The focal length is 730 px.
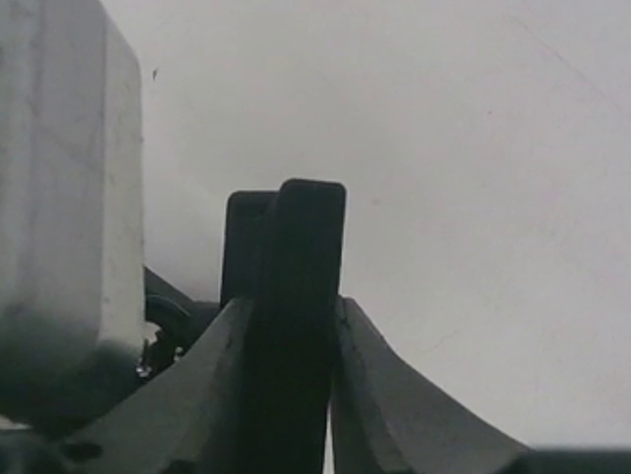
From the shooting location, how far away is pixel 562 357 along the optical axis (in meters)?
0.359

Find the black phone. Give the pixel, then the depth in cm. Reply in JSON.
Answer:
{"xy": [299, 237], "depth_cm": 13.5}

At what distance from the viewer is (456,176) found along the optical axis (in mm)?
383

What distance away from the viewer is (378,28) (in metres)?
0.406

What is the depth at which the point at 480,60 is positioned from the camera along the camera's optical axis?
406 millimetres

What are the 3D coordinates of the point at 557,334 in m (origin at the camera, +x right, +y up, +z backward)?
(0.119, -0.048, -0.362)

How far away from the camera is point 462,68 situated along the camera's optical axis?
0.404 metres

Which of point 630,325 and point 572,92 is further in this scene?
point 572,92

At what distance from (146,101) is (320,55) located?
9.7 centimetres

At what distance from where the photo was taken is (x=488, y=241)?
374mm

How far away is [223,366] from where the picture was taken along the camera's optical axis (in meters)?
0.106

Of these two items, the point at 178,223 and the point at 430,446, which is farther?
the point at 178,223

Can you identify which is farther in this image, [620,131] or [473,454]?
[620,131]

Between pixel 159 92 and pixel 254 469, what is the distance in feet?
0.955

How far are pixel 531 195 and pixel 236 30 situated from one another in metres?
0.182

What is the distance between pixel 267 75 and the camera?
39.1 cm

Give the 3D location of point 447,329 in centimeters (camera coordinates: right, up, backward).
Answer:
(6.4, -4.5, -35.8)

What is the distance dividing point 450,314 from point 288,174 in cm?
10.8
